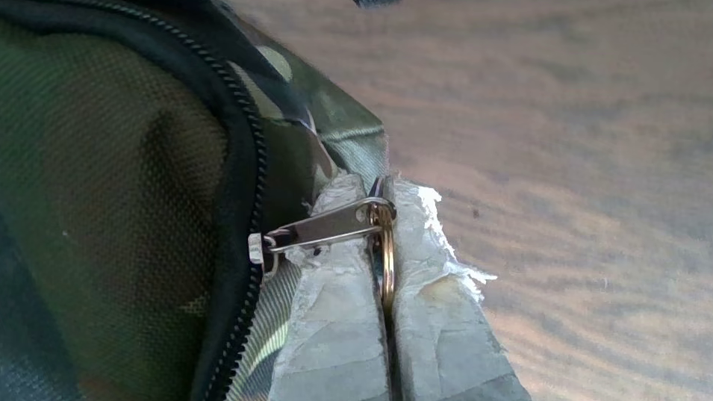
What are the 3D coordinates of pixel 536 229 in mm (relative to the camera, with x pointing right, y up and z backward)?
(89, -15, -245)

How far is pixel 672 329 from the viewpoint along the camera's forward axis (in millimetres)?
234

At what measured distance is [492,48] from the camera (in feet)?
0.787

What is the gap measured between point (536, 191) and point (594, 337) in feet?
0.259

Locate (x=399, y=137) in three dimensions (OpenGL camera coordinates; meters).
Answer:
(0.022, 0.033, -0.258)

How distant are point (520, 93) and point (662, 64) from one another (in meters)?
0.060

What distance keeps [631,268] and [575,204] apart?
40 mm

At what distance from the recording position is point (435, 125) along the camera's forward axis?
0.826 feet

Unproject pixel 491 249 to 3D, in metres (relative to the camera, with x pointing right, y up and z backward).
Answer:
(0.069, -0.026, -0.252)

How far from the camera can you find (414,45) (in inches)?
9.82

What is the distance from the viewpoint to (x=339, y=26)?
10.22 inches

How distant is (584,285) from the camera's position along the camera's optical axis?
0.794 feet

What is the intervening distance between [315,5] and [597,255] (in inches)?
7.64

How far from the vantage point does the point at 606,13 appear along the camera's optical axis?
0.739 ft

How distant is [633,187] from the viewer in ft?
0.758

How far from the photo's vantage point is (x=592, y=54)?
9.01 inches

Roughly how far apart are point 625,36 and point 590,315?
0.132 meters

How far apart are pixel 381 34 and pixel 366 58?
0.014m
